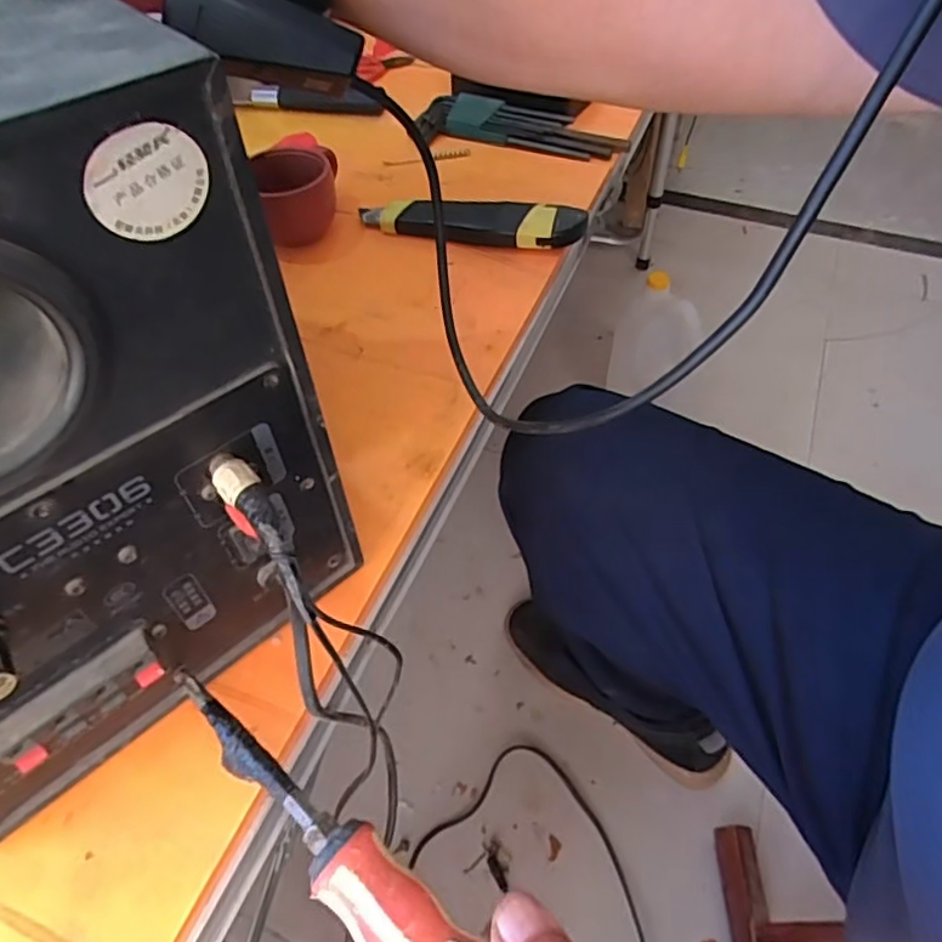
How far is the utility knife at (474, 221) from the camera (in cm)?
48.5
